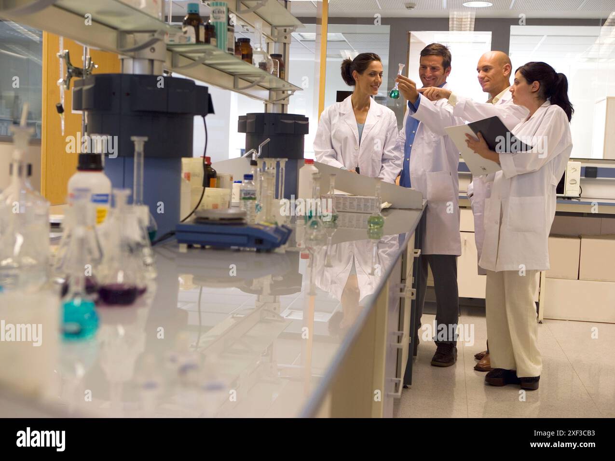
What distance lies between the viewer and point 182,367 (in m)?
0.74

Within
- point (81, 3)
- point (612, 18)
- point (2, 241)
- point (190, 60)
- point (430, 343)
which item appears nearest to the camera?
point (2, 241)

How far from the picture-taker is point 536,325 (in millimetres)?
3013

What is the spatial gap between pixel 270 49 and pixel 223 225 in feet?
5.45

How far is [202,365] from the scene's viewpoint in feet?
2.52

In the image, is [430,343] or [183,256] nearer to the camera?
[183,256]

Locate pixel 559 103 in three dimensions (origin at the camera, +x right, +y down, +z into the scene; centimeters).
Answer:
(117, -59, 289)

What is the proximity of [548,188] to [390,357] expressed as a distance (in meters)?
1.35

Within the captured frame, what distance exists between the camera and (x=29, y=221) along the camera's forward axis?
1.04m

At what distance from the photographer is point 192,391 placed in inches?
26.8

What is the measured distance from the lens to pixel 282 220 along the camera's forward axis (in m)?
2.10

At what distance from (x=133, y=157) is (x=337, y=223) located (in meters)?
1.01

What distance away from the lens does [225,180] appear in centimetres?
240

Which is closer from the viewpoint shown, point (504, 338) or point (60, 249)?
point (60, 249)

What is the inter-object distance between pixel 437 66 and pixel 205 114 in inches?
84.4

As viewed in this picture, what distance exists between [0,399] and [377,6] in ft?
19.4

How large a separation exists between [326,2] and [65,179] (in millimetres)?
3180

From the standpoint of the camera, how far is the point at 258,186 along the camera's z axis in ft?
7.05

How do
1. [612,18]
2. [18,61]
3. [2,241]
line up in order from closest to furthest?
[2,241] < [18,61] < [612,18]

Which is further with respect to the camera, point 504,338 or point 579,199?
point 579,199

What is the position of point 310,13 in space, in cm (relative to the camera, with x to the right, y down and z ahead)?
(3, -229, 654)

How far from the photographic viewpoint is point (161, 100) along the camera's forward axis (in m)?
1.57
